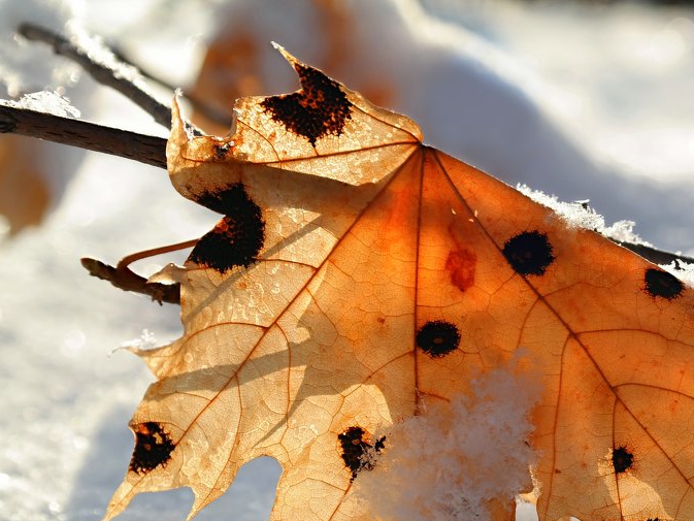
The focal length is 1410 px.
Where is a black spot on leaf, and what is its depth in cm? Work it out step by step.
Location: (230, 230)
Edges: (221, 271), (241, 184)
Size in the image = sqrt((241 - 221)^2 + (271 - 184)^2) = 89 px
True size: about 1.3 cm
Depth = focal length * true size / size in the image = 1410 * 1.3 / 89 = 20.6 cm
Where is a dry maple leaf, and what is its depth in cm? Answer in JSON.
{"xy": [416, 335], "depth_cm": 20.7}
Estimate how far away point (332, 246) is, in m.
0.20
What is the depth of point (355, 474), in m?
0.20
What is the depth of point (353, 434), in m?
0.20
